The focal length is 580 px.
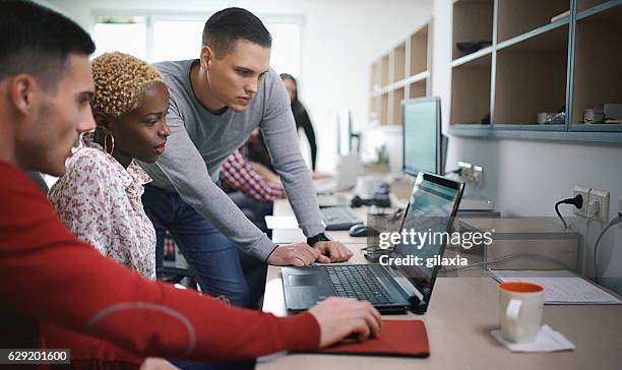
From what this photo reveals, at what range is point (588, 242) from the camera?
1562 millimetres

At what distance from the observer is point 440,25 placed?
308 centimetres

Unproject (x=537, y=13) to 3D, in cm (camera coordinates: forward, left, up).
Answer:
(206, -80, 61)

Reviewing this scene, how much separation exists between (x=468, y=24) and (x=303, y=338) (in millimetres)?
2043

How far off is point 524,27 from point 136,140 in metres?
1.44

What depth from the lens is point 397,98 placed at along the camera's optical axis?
4641 mm

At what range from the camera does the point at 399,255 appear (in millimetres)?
1467

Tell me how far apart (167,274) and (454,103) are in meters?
1.47

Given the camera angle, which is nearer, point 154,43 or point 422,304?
point 422,304

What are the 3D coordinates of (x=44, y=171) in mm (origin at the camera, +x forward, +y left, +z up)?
(898, 412, 21)

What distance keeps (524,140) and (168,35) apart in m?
5.39

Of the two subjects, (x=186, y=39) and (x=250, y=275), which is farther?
(x=186, y=39)

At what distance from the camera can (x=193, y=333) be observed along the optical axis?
83 centimetres

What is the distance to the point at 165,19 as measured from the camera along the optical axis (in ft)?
22.2

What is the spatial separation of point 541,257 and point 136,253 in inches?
41.3

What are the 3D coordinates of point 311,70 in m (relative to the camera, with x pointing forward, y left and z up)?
(7.07, -0.01, 1.39)

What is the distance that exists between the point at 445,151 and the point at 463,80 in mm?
458

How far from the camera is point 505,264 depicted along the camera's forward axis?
158 cm

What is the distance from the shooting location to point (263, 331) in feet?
2.92

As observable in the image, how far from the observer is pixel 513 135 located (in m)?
1.96

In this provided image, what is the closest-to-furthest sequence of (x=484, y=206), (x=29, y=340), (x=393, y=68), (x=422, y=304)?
1. (x=29, y=340)
2. (x=422, y=304)
3. (x=484, y=206)
4. (x=393, y=68)

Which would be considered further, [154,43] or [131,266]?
[154,43]

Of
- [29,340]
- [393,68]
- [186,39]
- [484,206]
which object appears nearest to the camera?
[29,340]
